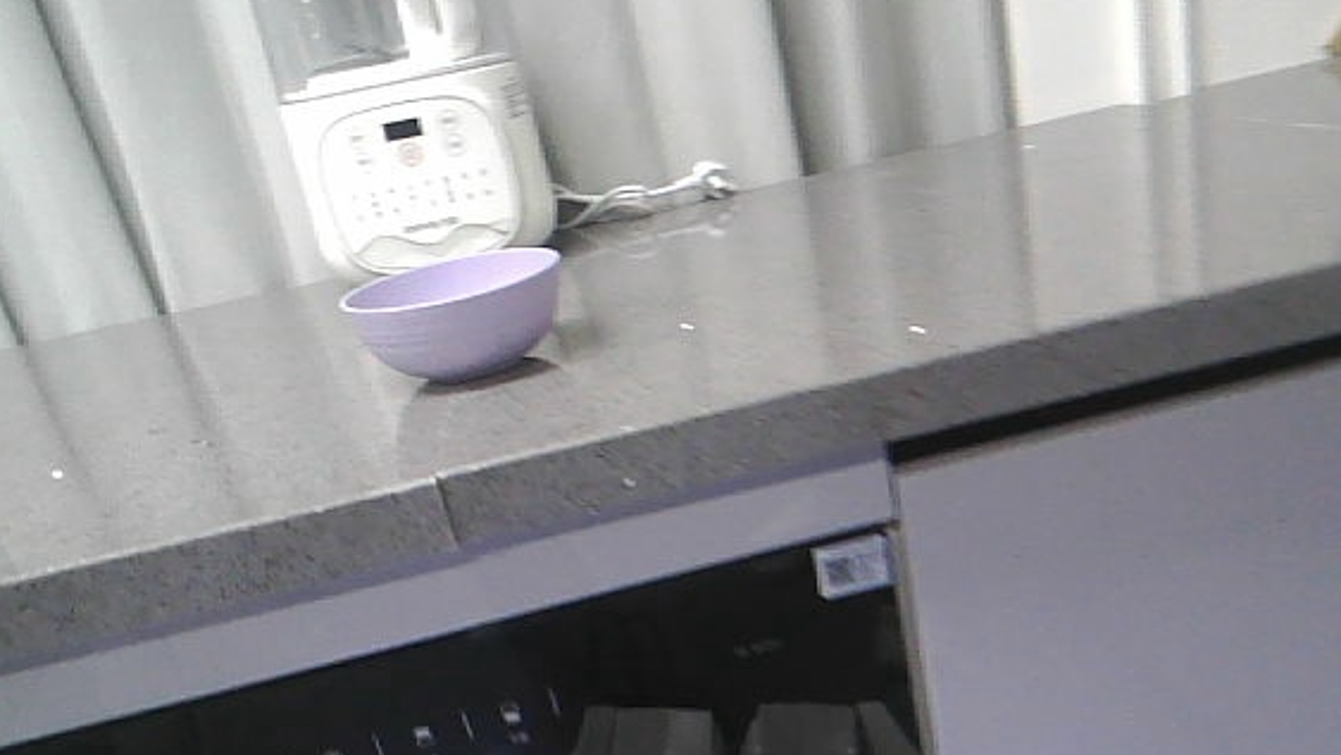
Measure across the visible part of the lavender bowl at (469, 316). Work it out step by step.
True size: about 11.4 cm
Endpoints: (365, 343), (557, 295)
Apparent size = sqrt((557 - 365)^2 + (343 - 295)^2) = 198 px
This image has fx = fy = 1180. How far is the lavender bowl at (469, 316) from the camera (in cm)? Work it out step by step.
Distance from the camera = focal length * true size / apparent size = 1180 * 11.4 / 198 = 67.9 cm
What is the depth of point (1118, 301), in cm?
62.3
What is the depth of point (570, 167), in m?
1.15
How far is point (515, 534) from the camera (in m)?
0.59
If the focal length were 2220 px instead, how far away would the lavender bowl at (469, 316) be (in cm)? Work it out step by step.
Distance from the camera = focal length * true size / apparent size = 2220 * 11.4 / 198 = 127.8 cm
